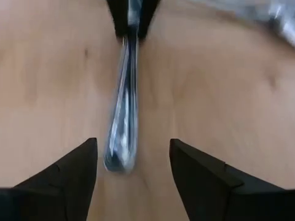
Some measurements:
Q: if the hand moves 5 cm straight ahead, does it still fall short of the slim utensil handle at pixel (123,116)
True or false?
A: false
